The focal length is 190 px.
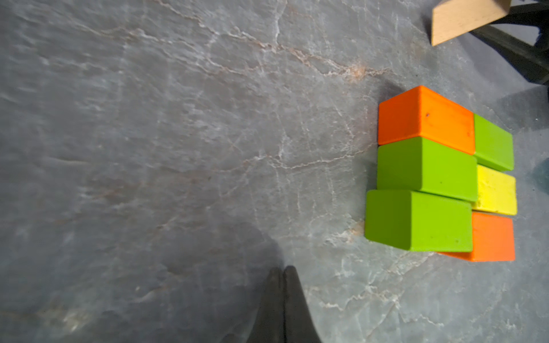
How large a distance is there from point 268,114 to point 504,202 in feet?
0.607

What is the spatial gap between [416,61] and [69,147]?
23.2cm

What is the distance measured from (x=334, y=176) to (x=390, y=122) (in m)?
0.053

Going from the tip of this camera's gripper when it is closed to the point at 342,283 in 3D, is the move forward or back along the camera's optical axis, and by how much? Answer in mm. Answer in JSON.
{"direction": "forward", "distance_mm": 19}

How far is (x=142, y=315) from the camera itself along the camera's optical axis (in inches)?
3.01

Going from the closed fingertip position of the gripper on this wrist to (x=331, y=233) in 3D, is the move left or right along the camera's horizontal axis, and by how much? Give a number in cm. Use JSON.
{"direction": "right", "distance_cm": 3.2}

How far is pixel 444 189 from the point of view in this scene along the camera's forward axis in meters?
0.113

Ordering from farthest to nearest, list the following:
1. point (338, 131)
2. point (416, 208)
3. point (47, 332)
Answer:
1. point (338, 131)
2. point (416, 208)
3. point (47, 332)

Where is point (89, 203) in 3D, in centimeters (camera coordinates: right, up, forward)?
(-7.1, -1.2, 7.3)

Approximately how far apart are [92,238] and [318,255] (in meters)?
0.103

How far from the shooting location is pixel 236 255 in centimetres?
9.2

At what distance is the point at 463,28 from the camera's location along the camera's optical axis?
0.167 metres

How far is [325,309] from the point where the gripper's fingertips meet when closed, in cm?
3.9

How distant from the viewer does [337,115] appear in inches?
4.91

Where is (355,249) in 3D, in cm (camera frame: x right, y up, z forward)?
(5.0, -4.7, 12.1)

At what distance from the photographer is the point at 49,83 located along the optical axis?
2.83 inches

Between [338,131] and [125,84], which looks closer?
[125,84]

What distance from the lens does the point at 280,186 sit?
10.5 centimetres

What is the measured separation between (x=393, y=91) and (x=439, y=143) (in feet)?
0.174

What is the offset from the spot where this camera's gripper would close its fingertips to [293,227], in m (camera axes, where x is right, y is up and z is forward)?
(0.009, 0.021, 0.010)

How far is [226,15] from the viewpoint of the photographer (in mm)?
101

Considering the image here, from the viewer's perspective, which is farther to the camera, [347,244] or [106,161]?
[347,244]

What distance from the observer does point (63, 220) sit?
70 mm

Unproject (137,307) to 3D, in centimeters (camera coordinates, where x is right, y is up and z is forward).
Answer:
(-5.5, -5.1, 7.6)

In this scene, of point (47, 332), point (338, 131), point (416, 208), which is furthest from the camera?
point (338, 131)

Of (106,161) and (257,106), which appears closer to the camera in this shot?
(106,161)

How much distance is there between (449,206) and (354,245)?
0.194 ft
